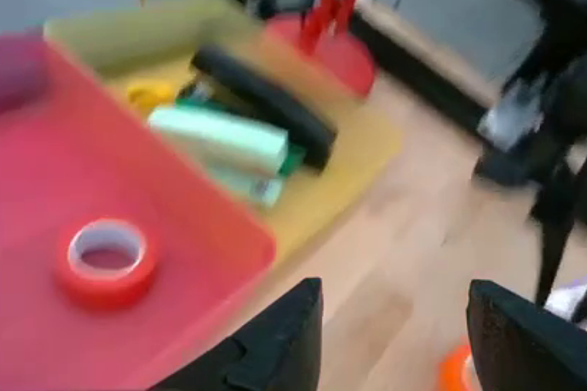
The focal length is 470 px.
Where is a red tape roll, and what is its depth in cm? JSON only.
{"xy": [105, 288], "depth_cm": 28.2}
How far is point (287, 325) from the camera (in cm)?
8.0
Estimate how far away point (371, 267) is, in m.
0.41
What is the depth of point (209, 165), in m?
0.39
